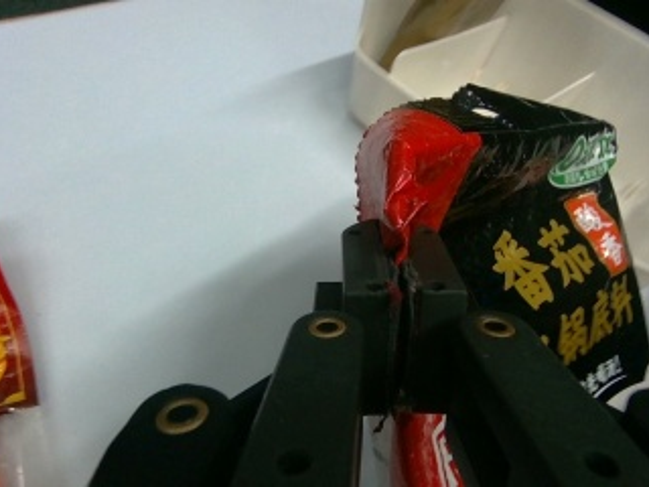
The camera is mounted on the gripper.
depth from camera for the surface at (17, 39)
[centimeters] The depth is 30.0 cm.
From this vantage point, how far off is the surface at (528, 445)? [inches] I'd estimate 1.9 in.
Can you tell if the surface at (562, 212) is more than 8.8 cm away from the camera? Yes
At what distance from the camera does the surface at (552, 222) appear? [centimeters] It's 14.2 cm away.
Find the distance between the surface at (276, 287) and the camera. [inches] 8.8 in.
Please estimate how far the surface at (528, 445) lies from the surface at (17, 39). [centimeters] That's roughly 37.3 cm.
